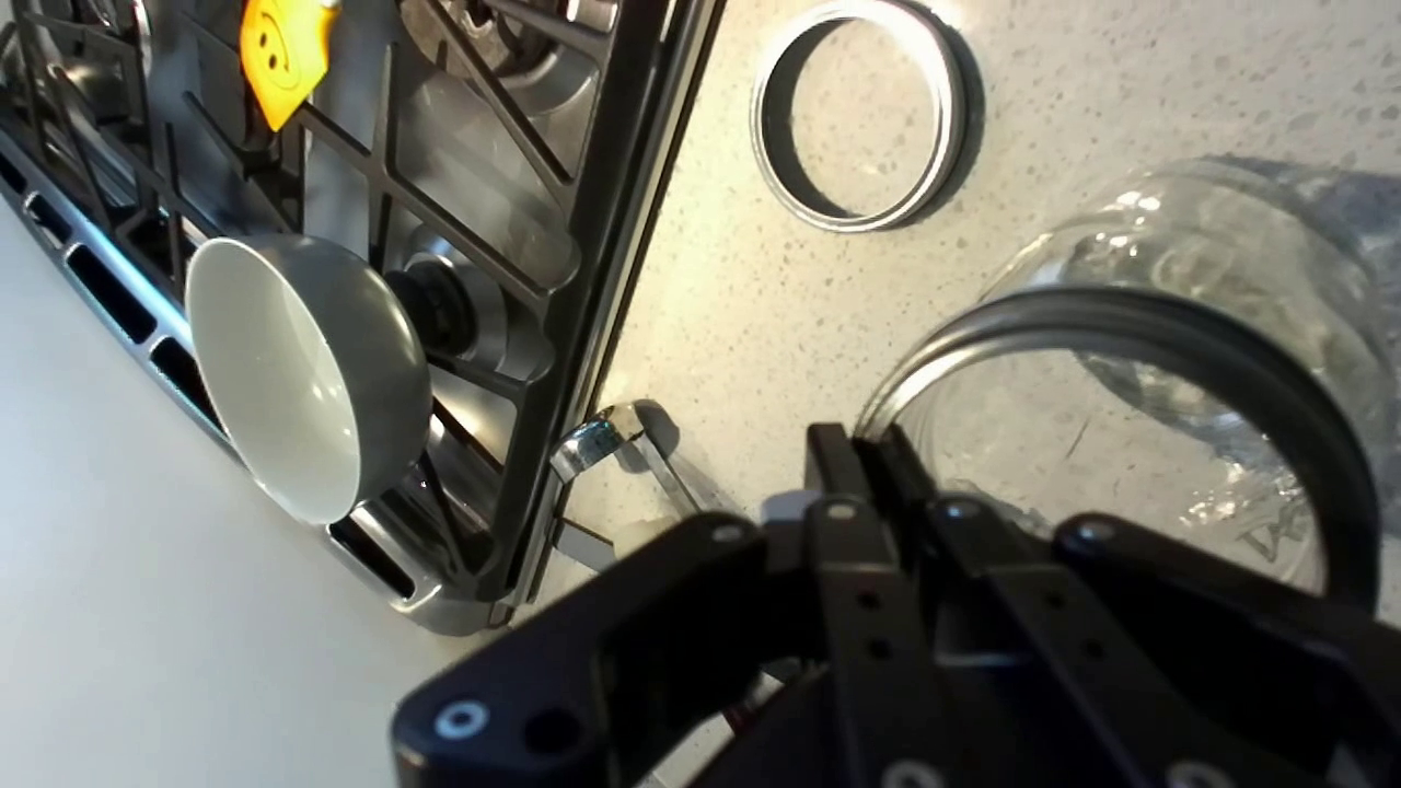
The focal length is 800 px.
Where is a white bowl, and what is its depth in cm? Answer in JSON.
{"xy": [303, 414], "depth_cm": 54.0}
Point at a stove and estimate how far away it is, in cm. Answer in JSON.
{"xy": [474, 151], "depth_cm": 50.7}
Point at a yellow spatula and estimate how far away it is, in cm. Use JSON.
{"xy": [285, 34], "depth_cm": 43.9}
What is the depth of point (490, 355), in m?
0.55
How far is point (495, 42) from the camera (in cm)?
41.3
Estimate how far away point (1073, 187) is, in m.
0.28
